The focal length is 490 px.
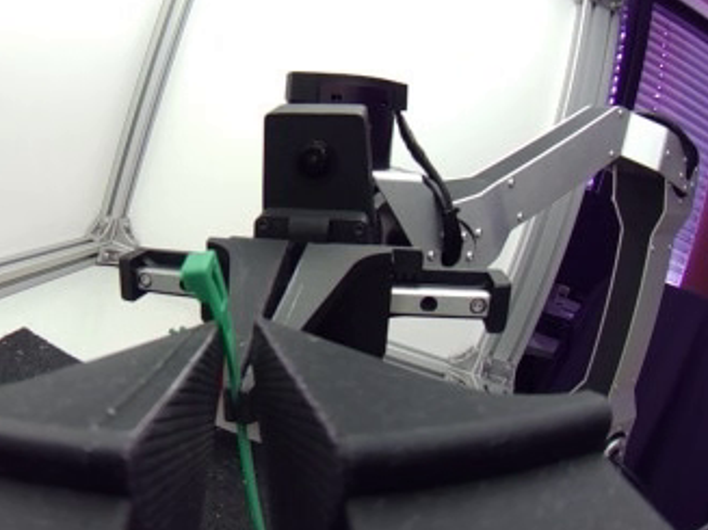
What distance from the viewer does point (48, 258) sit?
61.3cm

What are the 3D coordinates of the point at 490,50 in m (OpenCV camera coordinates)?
(0.251, -0.354, 0.770)

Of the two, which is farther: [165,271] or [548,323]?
[548,323]

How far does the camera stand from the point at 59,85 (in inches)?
21.54

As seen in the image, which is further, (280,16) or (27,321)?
(280,16)

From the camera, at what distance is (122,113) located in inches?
29.41

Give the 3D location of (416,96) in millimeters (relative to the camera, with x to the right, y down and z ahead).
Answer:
(113, -276, 786)

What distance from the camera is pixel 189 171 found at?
2.668 ft

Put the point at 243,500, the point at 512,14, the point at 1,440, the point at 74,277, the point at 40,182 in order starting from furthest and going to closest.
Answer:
the point at 512,14 > the point at 74,277 > the point at 40,182 > the point at 243,500 > the point at 1,440

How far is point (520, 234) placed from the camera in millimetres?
819

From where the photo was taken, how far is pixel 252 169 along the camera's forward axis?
0.81 meters

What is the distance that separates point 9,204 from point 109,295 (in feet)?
0.69

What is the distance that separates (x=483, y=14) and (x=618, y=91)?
7.298 feet

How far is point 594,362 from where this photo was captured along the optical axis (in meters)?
0.47

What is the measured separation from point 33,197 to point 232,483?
0.49 metres

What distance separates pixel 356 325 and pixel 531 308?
0.71 meters

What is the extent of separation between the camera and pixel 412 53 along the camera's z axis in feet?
2.53
